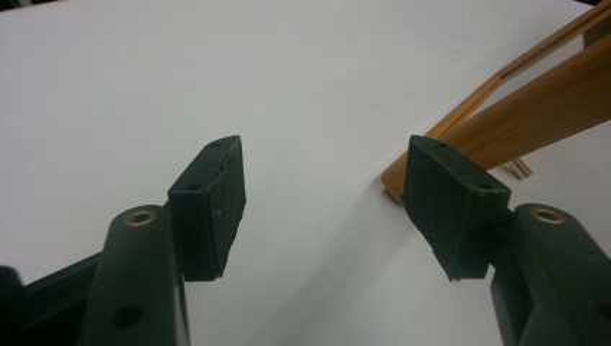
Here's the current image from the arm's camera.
Range to the white table near x=218, y=80?
Depth: 253 millimeters.
Quick one: depth of the point at x=473, y=98?
I'd estimate 259 millimeters.
Do you think the point at x=116, y=25 or the point at x=348, y=218 is closer to the camera?
The point at x=348, y=218, by the look of it.
I need the actual distance from the point at x=42, y=64 to the white table near x=218, y=80, not the on-screen one.
I get 139 millimeters.
depth check: the point at x=167, y=176 vs the point at x=143, y=23, which is farther
The point at x=143, y=23.
Give me the range from the camera to the point at x=42, y=64.
That's 246 millimeters.
Estimate the camera's range to the point at x=494, y=113.
The point at x=494, y=113 sits about 132 millimeters away.
